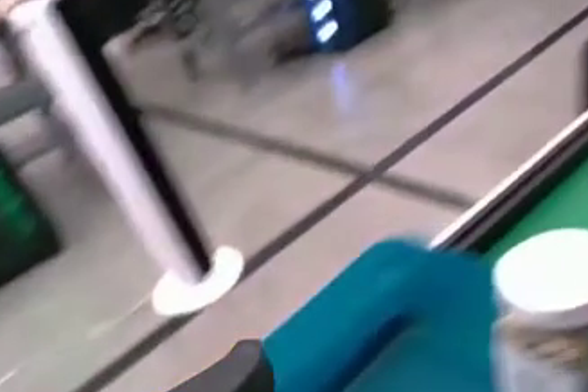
What is the distance that the fingertips are from the white-capped jar at (x=556, y=346)? Roughly is fine. Don't use digits.
One hundred twenty-seven millimetres

